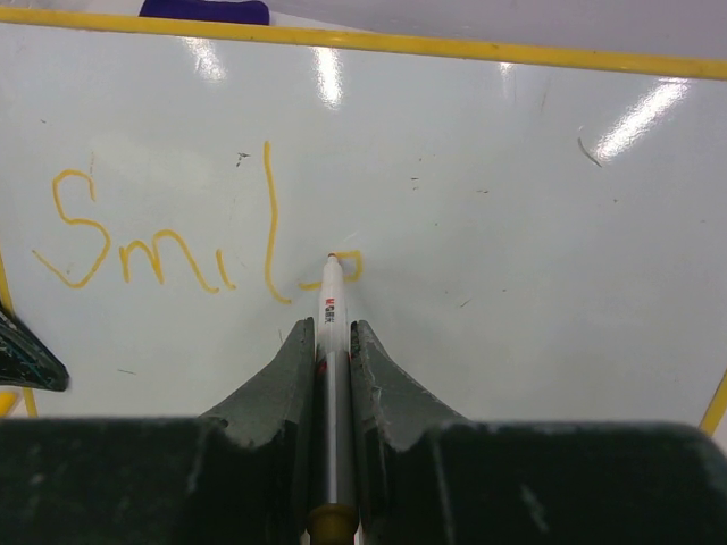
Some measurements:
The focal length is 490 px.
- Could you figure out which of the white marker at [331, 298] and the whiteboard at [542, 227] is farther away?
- The whiteboard lies farther out.
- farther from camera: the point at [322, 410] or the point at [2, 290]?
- The point at [2, 290] is deeper.
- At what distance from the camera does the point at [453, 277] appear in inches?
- 8.3 inches, roughly.
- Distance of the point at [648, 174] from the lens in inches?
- Close to 7.4 inches.
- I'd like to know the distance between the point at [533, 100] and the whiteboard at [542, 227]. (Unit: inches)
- About 1.9 inches.
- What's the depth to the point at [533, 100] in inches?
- Maybe 7.2 inches.
